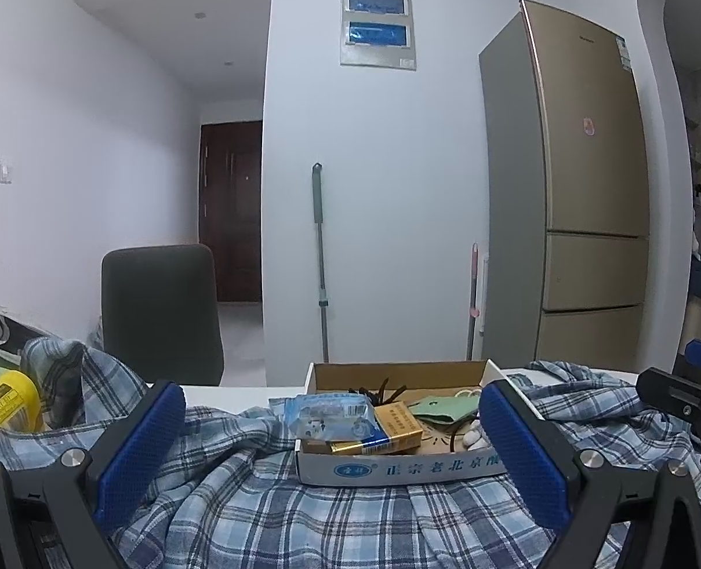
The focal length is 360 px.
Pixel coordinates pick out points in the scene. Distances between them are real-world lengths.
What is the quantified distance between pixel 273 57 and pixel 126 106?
1.63 m

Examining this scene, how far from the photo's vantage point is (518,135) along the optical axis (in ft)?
3.58

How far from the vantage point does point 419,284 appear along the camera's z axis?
1465mm

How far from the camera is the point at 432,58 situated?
4.288 ft

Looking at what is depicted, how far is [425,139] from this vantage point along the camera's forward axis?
1.37 meters

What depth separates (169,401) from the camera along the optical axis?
90 mm

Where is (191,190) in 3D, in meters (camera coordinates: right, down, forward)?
(-1.794, -1.058, 3.645)

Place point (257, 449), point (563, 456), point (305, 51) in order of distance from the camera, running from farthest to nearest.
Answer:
point (305, 51), point (257, 449), point (563, 456)

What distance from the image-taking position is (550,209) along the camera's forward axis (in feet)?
3.12

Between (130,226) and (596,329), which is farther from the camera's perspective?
(130,226)

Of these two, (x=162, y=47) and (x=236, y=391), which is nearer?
(x=236, y=391)

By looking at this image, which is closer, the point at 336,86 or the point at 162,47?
the point at 336,86

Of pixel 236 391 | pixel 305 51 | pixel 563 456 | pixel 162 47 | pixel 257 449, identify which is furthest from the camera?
pixel 162 47

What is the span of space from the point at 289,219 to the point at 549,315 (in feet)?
3.36

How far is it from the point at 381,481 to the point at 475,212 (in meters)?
1.35

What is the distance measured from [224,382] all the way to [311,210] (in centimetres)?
134.0

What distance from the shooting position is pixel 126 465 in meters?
0.06

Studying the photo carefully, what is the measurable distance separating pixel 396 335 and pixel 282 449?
3.910 feet

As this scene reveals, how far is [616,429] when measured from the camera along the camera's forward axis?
0.31m

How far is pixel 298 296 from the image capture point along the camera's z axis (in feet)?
4.73

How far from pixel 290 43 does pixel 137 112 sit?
1.79m

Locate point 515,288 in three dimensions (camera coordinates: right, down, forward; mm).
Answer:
(604, 15, 1210)

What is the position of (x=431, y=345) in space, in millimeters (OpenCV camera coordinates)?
(352, 263, 1513)
